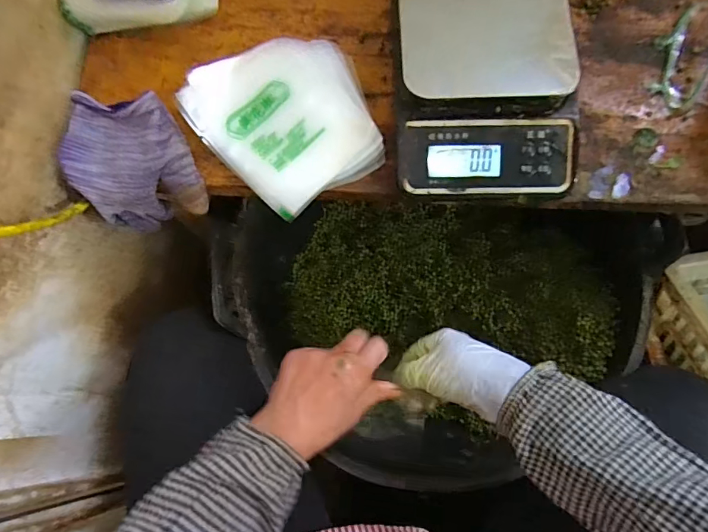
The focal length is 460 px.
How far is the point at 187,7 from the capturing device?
45.1 cm

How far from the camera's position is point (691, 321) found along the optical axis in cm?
48.7

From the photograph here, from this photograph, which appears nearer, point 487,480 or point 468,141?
point 468,141

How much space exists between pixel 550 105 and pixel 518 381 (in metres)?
0.226

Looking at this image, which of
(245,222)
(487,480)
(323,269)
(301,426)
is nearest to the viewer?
(301,426)

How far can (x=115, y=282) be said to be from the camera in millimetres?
517

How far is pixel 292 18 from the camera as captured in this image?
47.9cm

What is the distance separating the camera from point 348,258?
64.2 cm

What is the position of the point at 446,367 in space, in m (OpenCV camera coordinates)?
(0.077, 0.084, 0.371)

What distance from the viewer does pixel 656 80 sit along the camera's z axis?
0.433 meters

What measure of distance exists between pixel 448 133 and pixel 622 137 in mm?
166

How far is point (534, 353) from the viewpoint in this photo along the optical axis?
1.737ft

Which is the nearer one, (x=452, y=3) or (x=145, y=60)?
(x=452, y=3)

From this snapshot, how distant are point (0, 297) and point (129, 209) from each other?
0.123 meters

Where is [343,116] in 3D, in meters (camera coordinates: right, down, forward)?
(-0.008, -0.130, 0.417)

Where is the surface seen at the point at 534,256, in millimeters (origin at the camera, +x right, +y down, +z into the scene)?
(232, -11, 582)

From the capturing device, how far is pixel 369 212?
26.09 inches

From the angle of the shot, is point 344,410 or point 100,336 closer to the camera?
point 344,410

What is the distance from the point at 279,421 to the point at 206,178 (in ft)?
0.720

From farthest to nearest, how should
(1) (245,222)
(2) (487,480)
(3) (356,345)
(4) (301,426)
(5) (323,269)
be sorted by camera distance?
(5) (323,269) > (1) (245,222) > (2) (487,480) > (3) (356,345) > (4) (301,426)

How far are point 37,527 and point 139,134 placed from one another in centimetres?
34.2

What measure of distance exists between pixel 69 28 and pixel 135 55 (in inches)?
2.59

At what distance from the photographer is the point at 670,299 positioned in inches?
20.08
